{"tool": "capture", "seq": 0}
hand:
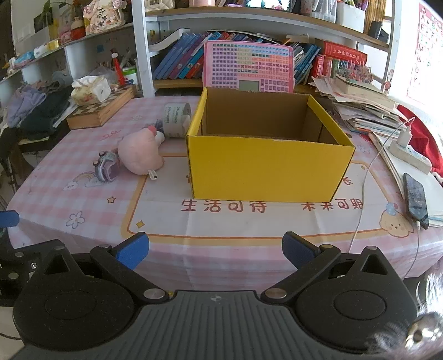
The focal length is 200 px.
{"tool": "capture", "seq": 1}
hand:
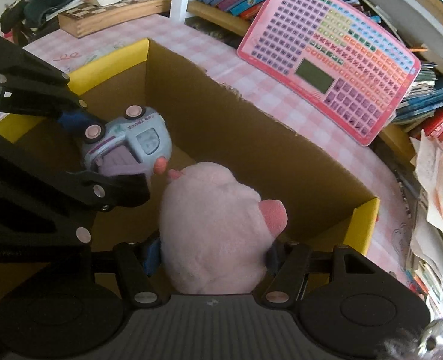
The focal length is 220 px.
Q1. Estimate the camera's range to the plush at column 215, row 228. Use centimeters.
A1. 10 centimetres

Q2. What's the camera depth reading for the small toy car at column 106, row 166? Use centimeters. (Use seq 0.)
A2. 36 centimetres

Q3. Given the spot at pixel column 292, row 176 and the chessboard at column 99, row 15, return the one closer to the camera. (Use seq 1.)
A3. the spot at pixel column 292, row 176

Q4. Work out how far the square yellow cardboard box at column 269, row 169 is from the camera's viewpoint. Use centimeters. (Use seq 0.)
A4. 29 centimetres

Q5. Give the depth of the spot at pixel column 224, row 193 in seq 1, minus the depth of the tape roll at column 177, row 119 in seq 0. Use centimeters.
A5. -31 centimetres

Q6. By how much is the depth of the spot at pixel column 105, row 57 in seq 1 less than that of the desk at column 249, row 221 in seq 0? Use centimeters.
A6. 16 centimetres

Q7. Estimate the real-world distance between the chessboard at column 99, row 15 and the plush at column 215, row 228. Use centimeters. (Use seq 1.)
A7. 53 centimetres

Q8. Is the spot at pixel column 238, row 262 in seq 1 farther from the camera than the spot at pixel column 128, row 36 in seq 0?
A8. no

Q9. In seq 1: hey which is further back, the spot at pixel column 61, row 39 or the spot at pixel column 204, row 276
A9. the spot at pixel column 61, row 39

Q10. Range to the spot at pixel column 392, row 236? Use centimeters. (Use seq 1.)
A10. 28 centimetres

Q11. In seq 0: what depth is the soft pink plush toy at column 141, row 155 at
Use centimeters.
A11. 34 centimetres

